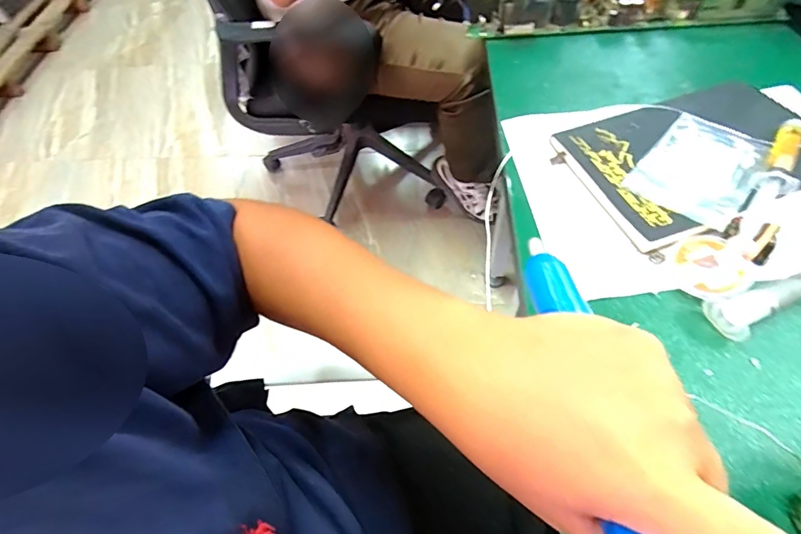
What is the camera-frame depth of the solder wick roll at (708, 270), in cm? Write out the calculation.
Edge pixels: (672, 267), (755, 267)
True size across the line of sight ≈ 6.1 cm
Size in pixels = 755 - 672 = 83 px
Focal length ≈ 440 px
Depth = focal length * true size / size in pixels = 440 * 6.1 / 83 = 32.3 cm
